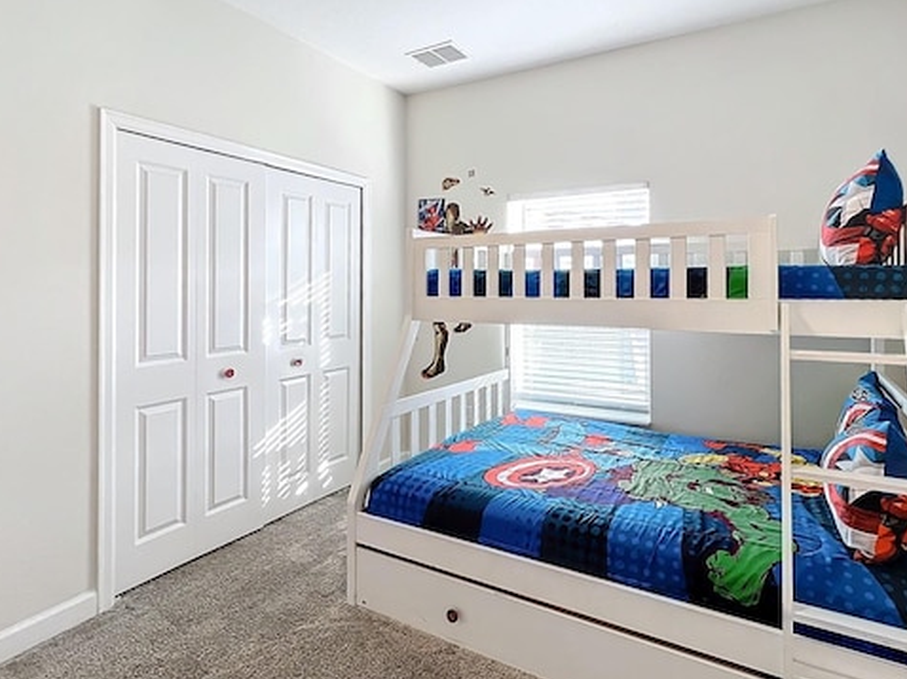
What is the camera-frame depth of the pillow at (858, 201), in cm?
168.5
